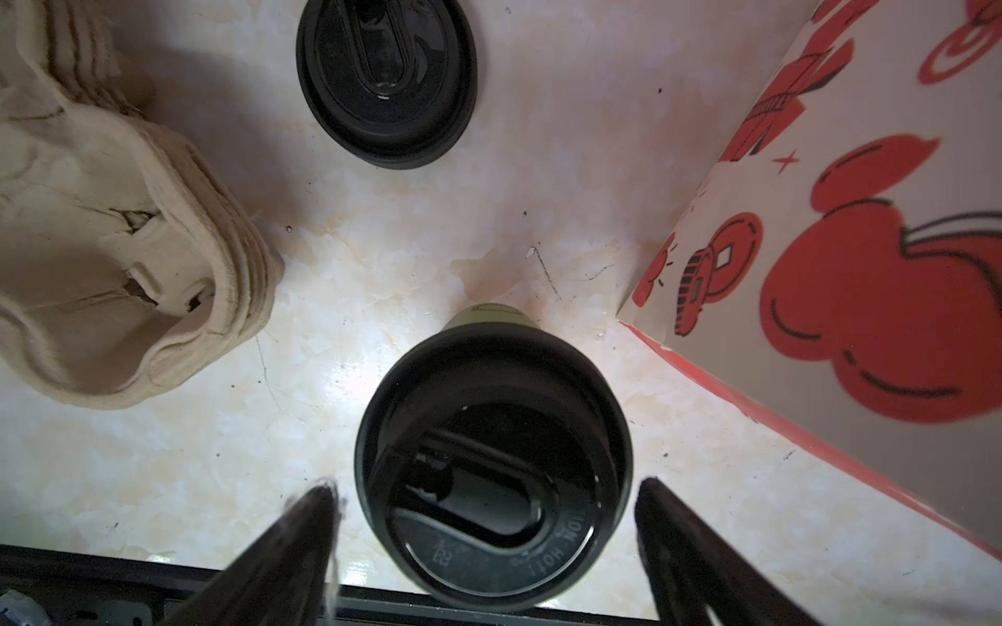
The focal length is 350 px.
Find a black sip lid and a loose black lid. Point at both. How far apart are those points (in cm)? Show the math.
Black sip lid: pixel (494, 476), depth: about 9.8 cm
Loose black lid: pixel (387, 82), depth: about 16.7 cm
Offset across the image: about 15.1 cm
Depth offset = 16.7 - 9.8 = 6.9 cm
Straight-line distance = sqrt(offset across the image^2 + depth offset^2) = sqrt(15.1^2 + 6.9^2) = 16.6 cm
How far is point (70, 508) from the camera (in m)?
0.240
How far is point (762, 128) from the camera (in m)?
0.152
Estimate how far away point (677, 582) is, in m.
0.081
